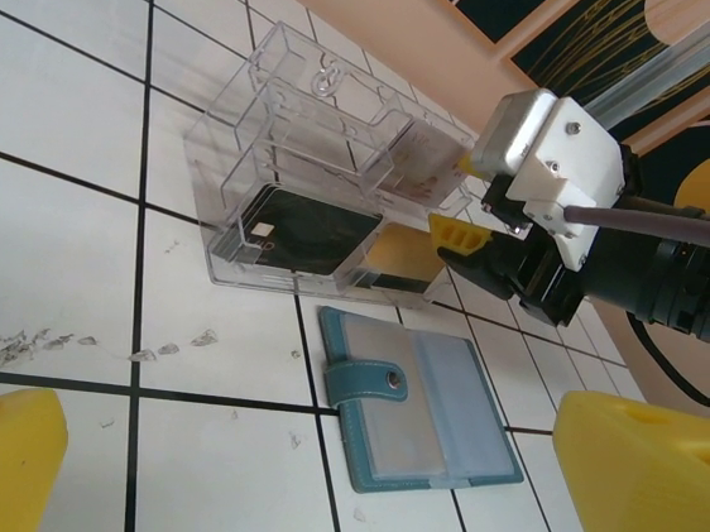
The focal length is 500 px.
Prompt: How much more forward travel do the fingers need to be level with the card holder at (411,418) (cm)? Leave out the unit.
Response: 14.3

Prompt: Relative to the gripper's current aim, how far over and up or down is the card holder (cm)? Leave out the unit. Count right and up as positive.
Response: 6.1, -15.4

